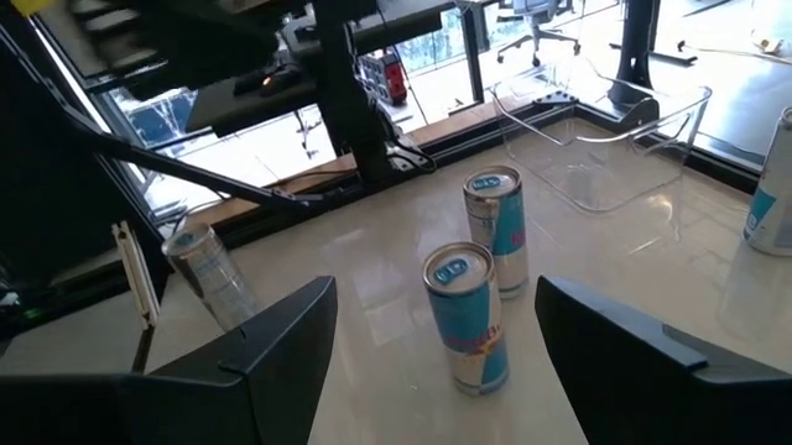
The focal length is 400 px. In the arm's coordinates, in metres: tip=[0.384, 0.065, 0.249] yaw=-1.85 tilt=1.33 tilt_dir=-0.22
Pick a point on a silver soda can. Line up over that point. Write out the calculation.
Silver soda can: pixel (769, 224)
Spot straight below the gripper: below the image
Offset right in the image ≈ 0.284 m
Offset up in the image ≈ 0.225 m
Image right, in the arm's axes = (cos(yaw), sin(yaw)) = (cos(-1.85), sin(-1.85)) = (-0.276, -0.961)
Image up, in the arm's axes = (-sin(yaw), cos(yaw)) = (0.961, -0.276)
Move = offset right * image right + offset up * image up = 0.284 * (-0.276, -0.961) + 0.225 * (0.961, -0.276) = (0.138, -0.335) m
New position = tip + move = (0.384, 0.065) + (0.138, -0.335) = (0.522, -0.270) m
Distance to move = sqrt(0.138^2 + (-0.335)^2) = 0.362 m
Lined up before the move (within 0.02 m)? 0.362 >= 0.02, so no
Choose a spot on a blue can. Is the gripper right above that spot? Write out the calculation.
Blue can: pixel (460, 282)
Spot straight below the gripper: below the image
Offset right in the image ≈ -0.002 m
Offset up in the image ≈ 0.125 m
Image right, in the arm's axes = (cos(yaw), sin(yaw)) = (cos(-1.85), sin(-1.85)) = (-0.276, -0.961)
Image up, in the arm's axes = (-sin(yaw), cos(yaw)) = (0.961, -0.276)
Move = offset right * image right + offset up * image up = -0.002 * (-0.276, -0.961) + 0.125 * (0.961, -0.276) = (0.121, -0.033) m
New position = tip + move = (0.384, 0.065) + (0.121, -0.033) = (0.505, 0.032) m
Distance to move = sqrt(0.121^2 + (-0.033)^2) = 0.125 m
Lined up (within 0.02 m)? 0.125 >= 0.02, so no
